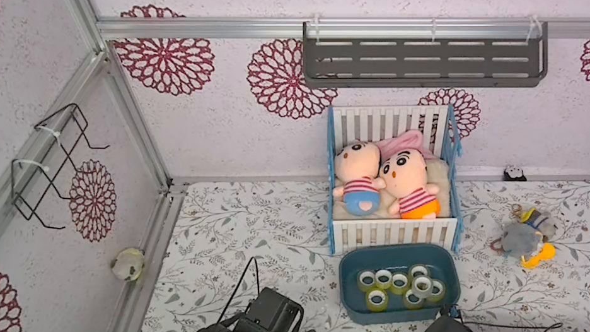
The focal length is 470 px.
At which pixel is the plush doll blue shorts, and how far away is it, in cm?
(358, 168), 108.2 cm
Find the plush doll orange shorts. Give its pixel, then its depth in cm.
(404, 177), 104.2 cm
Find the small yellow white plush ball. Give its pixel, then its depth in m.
(129, 262), 1.047 m
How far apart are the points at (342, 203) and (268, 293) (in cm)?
45.7
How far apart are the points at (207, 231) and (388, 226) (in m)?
0.45
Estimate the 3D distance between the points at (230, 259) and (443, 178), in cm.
53.1
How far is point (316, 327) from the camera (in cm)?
97.4
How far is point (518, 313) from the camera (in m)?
0.99
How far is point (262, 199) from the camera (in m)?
1.20
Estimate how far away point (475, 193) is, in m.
1.22
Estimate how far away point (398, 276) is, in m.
1.03
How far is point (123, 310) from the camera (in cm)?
105.2
